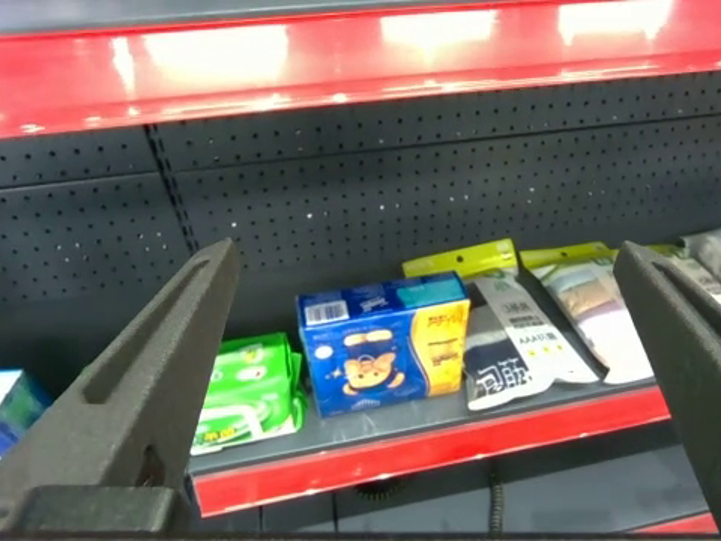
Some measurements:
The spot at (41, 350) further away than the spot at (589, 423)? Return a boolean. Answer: True
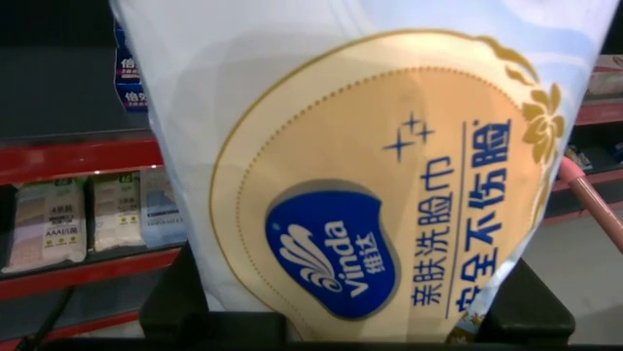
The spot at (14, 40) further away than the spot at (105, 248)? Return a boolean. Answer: False
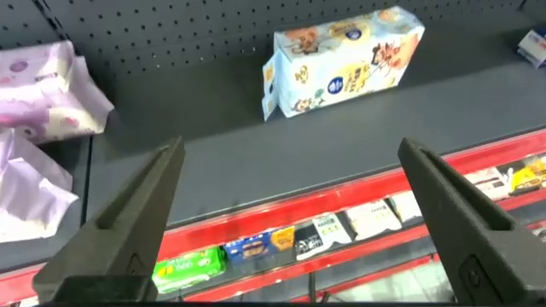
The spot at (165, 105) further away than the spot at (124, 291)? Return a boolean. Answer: True
